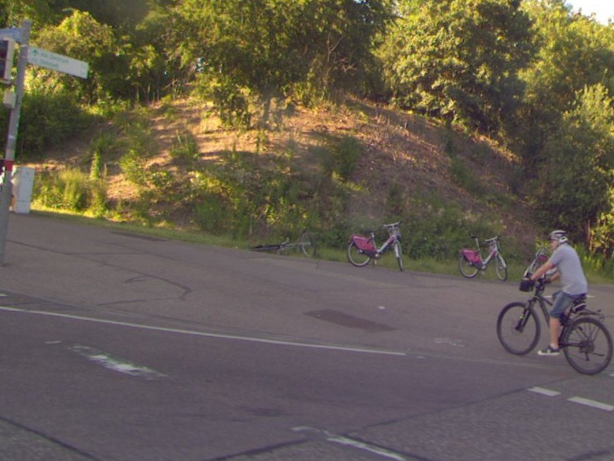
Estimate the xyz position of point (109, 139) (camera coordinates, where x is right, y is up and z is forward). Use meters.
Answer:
(-6.62, 3.04, 26.72)

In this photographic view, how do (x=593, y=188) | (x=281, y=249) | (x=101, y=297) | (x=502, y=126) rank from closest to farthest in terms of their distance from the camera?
(x=101, y=297)
(x=281, y=249)
(x=593, y=188)
(x=502, y=126)

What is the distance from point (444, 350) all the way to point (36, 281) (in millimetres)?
5846

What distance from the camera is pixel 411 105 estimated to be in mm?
37071

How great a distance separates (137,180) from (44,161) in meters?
6.39

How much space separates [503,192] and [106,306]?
2316cm

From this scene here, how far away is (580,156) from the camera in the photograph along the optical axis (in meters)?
27.4

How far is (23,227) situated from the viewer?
1716 centimetres

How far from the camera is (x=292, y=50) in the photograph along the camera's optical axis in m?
25.0

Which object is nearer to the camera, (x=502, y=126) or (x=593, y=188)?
(x=593, y=188)

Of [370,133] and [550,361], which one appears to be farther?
[370,133]

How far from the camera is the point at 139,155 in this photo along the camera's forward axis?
23.2 meters

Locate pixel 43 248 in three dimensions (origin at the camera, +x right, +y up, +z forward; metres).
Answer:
(-4.65, -0.30, 14.29)

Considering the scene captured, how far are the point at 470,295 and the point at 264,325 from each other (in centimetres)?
634

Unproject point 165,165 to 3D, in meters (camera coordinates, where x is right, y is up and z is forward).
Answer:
(-4.49, 2.08, 25.01)

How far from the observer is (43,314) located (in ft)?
29.4

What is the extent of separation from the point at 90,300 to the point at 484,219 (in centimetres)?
1455

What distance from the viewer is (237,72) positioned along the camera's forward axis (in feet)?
83.1

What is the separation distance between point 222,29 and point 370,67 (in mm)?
6570

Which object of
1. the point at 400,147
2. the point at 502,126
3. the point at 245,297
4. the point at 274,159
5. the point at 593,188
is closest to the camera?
the point at 245,297

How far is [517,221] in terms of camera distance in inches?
1085

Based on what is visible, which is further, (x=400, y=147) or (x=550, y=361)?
(x=400, y=147)

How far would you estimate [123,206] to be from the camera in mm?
22782
